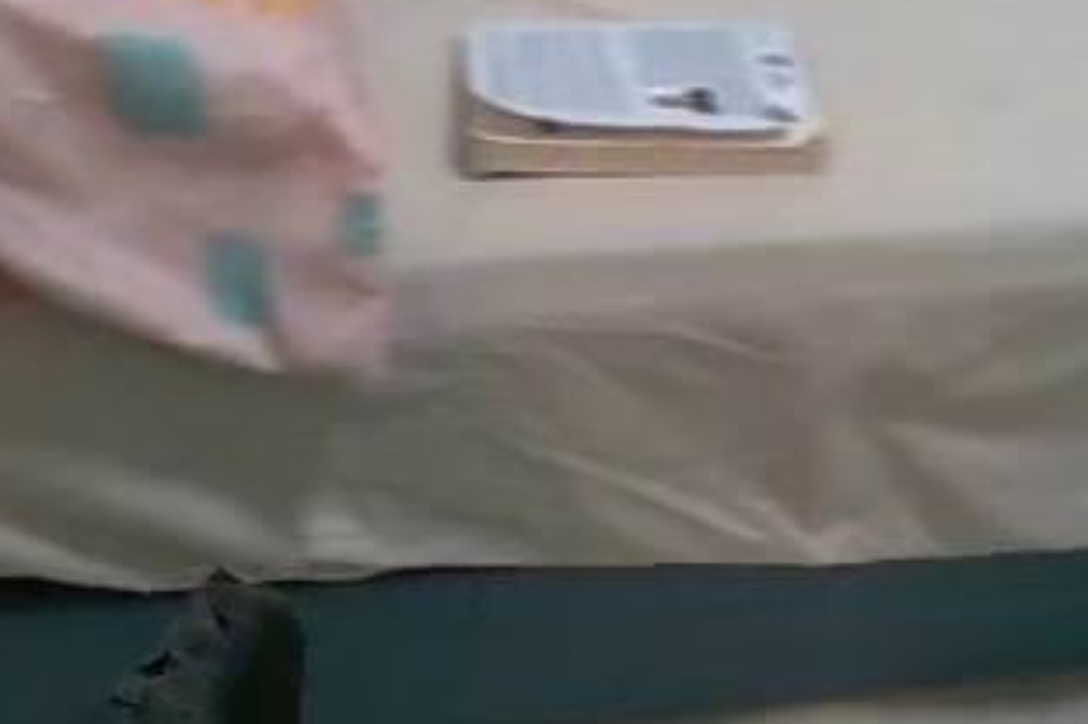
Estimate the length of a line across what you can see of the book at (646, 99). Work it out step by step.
Real size: about 19.4 cm
Edge pixels: (460, 99), (813, 99)
Size in pixels = 813 - 460 = 353 px
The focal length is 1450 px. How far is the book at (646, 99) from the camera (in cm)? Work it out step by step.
Distance from the camera = focal length * real size / size in pixels = 1450 * 19.4 / 353 = 79.7 cm
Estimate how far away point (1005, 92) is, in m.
0.837
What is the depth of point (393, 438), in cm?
77.6
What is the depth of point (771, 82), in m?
0.808
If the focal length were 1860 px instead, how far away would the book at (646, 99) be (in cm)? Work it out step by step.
Distance from the camera = focal length * real size / size in pixels = 1860 * 19.4 / 353 = 102.2 cm
